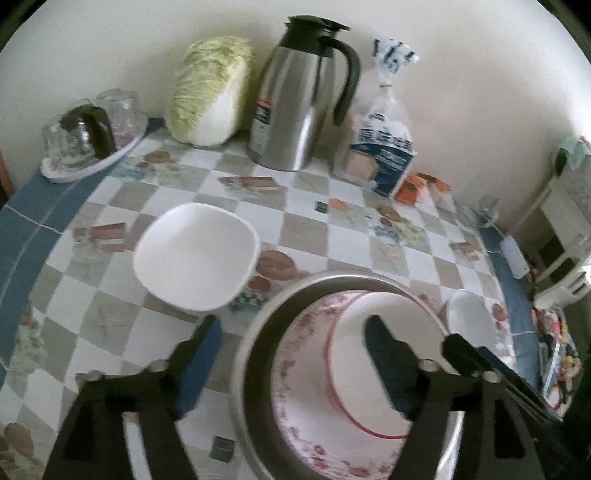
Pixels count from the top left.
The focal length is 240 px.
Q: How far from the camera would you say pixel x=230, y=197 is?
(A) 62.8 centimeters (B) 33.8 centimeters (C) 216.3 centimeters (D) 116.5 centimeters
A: (B) 33.8 centimeters
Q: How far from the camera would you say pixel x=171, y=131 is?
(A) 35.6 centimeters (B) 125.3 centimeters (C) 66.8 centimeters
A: (A) 35.6 centimeters
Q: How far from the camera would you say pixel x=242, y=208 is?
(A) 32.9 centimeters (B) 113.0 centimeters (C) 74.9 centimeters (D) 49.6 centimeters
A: (A) 32.9 centimeters
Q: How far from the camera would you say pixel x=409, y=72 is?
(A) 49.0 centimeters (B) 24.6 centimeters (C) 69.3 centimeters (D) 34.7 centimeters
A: (D) 34.7 centimeters
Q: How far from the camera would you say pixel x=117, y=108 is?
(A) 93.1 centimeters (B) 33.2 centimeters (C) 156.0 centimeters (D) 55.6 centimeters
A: (B) 33.2 centimeters
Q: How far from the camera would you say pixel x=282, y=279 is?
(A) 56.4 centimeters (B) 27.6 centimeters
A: (B) 27.6 centimeters
